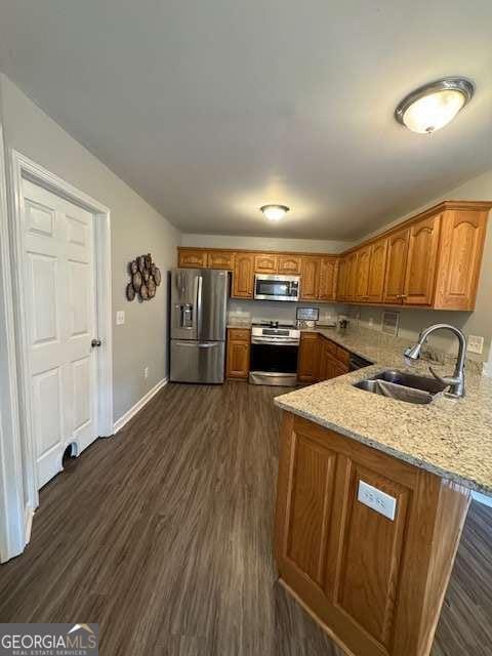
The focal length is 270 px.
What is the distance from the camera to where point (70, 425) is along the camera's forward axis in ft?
6.84

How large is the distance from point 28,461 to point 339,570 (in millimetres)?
1693

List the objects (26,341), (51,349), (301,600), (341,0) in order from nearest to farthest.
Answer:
(341,0), (301,600), (26,341), (51,349)

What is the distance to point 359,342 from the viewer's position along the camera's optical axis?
135 inches

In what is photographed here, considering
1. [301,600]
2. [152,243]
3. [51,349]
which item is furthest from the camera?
[152,243]

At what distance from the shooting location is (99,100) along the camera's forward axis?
148 cm

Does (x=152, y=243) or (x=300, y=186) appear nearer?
(x=300, y=186)

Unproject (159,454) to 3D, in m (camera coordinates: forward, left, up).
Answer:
(2.29, 0.74, -1.09)

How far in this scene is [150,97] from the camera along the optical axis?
1.43 metres

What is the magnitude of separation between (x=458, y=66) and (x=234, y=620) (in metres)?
2.55

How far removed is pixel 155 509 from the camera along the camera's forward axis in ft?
5.57

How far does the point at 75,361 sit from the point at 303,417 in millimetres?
1862

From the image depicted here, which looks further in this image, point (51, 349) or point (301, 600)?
point (51, 349)

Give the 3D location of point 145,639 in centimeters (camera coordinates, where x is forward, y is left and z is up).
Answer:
(105, 40, -123)

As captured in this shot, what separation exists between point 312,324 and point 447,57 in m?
3.85

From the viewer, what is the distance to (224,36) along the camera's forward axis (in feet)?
3.50

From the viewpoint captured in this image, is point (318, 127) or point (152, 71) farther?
point (318, 127)

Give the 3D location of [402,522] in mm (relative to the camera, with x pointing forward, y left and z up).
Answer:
(862, -504, -626)

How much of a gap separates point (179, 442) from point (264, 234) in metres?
3.42

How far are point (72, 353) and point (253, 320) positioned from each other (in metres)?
3.21

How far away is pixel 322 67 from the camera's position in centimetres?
119

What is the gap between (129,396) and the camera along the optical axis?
2904 millimetres

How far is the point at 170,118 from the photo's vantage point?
159cm
